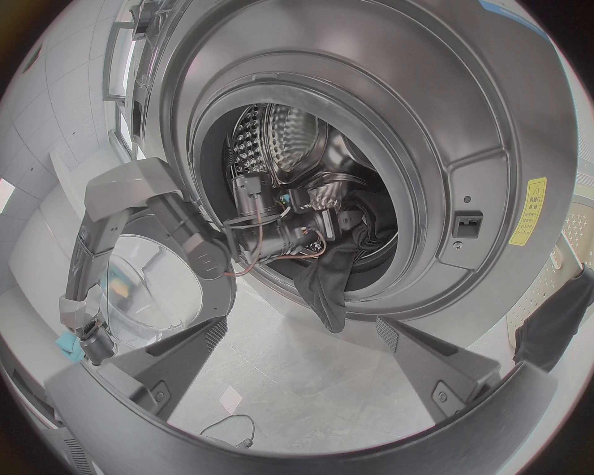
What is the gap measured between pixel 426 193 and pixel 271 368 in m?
0.65

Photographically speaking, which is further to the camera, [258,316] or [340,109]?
[258,316]

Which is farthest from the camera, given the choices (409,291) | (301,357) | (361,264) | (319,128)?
(301,357)

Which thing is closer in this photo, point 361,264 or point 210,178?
point 210,178

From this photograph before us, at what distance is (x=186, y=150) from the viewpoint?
18.9 cm

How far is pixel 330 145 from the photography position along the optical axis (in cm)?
35.1

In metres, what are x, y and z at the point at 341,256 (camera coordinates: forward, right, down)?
(0.279, 0.078, 0.034)

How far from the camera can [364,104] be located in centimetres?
7.2

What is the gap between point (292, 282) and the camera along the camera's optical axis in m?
0.31

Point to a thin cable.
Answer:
[253,426]

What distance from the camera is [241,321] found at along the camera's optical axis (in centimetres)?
69.1

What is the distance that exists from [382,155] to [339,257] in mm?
212

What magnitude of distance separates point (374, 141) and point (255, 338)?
730 millimetres

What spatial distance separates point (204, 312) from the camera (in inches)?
14.31

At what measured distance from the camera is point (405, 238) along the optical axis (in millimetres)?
119

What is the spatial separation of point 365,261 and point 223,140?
292mm

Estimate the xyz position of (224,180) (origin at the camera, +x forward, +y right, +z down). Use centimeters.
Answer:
(26.9, -13.2, -10.5)

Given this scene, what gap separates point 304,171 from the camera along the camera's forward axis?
453 mm
